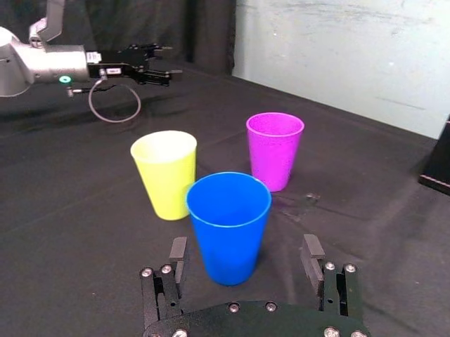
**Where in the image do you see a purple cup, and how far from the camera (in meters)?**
(275, 149), 0.300 m

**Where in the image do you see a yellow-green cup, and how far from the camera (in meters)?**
(166, 172), 0.255 m

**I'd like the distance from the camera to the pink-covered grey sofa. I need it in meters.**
Pink-covered grey sofa not found

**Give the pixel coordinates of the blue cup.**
(228, 217)

